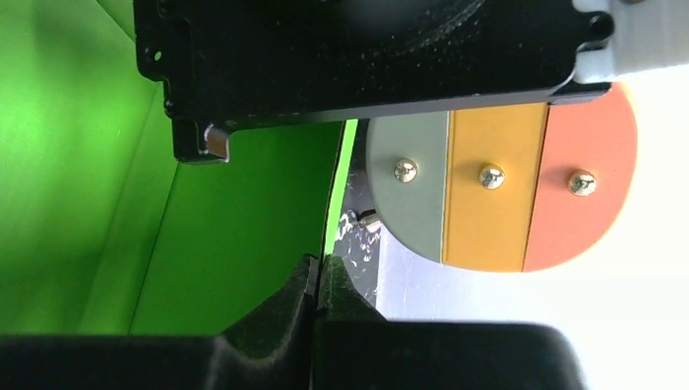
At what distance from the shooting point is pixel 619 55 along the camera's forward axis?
7.6cm

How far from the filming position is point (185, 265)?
150 mm

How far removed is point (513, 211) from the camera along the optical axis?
15.66 inches

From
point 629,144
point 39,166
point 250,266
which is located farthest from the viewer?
point 629,144

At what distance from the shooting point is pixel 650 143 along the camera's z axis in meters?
0.51

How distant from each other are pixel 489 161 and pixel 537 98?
318mm

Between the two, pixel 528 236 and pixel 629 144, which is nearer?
pixel 629 144

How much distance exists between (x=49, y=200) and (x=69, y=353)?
0.365 ft

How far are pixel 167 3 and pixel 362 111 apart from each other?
4.4 cm

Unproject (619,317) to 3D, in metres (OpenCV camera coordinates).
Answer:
(0.341, 0.152, 0.524)

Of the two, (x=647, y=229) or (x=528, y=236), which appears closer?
(x=528, y=236)

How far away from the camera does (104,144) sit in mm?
139

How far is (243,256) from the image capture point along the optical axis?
0.15m

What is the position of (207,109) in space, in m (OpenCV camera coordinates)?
(-0.027, -0.017, 0.084)

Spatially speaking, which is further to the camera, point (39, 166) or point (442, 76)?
point (39, 166)

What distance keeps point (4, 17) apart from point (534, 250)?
1.364 ft

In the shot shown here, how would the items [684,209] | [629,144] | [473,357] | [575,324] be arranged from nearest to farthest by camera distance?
[473,357] < [629,144] < [684,209] < [575,324]

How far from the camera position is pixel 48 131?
0.393 feet

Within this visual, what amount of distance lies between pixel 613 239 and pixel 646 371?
0.555 feet

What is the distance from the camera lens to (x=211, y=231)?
0.494ft

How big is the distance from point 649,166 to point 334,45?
0.56 metres

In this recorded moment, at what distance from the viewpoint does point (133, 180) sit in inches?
5.93

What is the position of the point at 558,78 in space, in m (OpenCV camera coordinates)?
(0.037, -0.020, 0.075)
